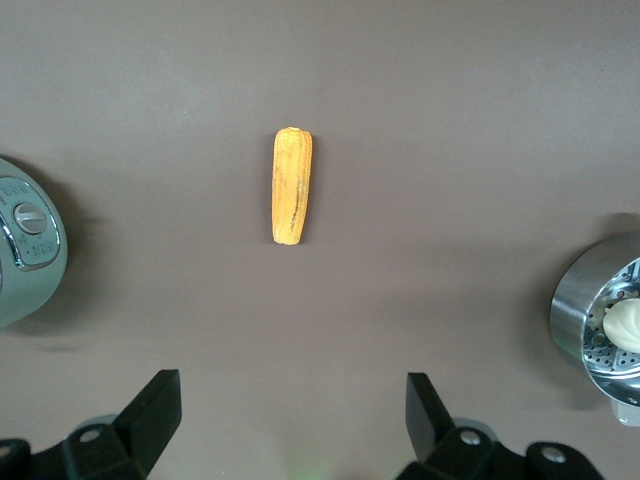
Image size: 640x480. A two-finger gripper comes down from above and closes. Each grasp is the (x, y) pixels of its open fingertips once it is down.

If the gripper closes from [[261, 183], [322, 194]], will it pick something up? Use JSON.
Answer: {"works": true}

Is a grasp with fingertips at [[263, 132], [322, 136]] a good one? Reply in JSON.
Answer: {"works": false, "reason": "off_balance"}

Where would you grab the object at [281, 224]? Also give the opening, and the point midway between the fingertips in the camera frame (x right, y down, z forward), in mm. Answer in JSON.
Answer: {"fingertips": [[267, 185], [316, 188]], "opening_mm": 67, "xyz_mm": [-42, -75, 531]}

